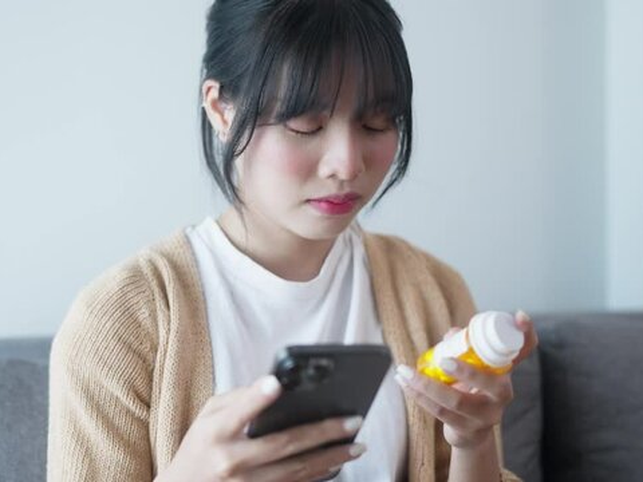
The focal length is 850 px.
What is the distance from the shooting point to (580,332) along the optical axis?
4.05 feet

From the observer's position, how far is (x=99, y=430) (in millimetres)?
805

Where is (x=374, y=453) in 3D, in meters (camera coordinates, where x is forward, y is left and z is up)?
(0.89, -0.06, -0.22)

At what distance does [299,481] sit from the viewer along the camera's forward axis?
67 centimetres

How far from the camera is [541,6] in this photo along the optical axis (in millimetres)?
1410

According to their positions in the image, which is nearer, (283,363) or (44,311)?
(283,363)

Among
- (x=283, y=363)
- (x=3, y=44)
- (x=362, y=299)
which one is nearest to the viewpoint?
(x=283, y=363)

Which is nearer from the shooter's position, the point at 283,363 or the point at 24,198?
the point at 283,363

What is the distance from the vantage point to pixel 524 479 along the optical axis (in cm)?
117

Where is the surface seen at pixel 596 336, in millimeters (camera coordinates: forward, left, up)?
(1227, -398, -138)

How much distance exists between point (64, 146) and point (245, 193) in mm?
444

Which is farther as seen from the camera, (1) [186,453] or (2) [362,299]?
(2) [362,299]

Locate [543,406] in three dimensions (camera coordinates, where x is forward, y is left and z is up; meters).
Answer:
(1.27, -0.33, -0.25)

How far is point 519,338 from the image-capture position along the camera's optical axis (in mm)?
647

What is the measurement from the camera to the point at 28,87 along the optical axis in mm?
1187

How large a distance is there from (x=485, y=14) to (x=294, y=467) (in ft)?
3.11

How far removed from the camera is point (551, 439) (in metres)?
1.26

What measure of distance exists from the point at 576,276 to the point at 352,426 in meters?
0.93

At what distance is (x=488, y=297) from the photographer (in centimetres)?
142

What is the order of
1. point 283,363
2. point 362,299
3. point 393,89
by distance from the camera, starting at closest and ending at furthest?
1. point 283,363
2. point 393,89
3. point 362,299

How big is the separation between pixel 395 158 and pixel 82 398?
0.40 meters

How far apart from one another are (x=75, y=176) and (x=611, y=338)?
80cm

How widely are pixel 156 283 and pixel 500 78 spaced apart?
765 millimetres
